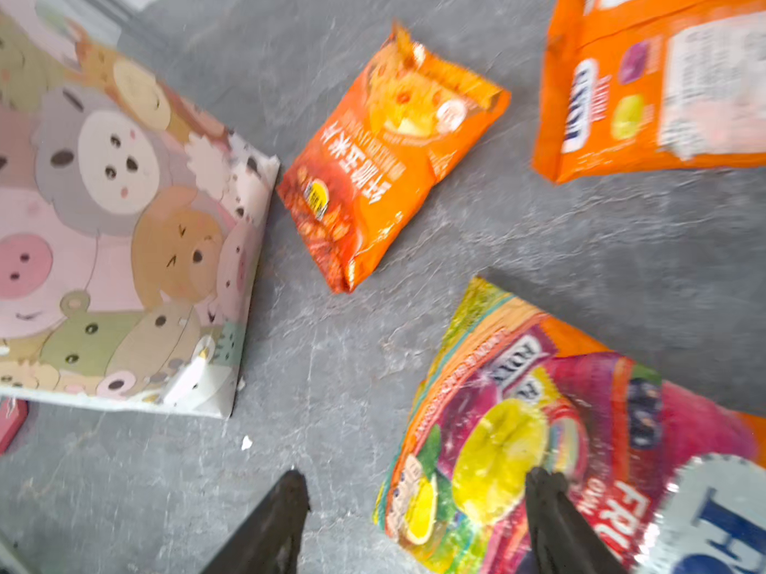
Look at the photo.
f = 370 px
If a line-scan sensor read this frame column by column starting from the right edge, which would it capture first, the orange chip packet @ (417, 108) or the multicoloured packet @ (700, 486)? the multicoloured packet
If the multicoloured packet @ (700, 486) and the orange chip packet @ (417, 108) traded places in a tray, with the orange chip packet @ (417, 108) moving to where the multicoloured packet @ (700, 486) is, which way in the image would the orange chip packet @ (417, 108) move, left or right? right
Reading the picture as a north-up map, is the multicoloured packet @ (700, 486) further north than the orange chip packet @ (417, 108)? no
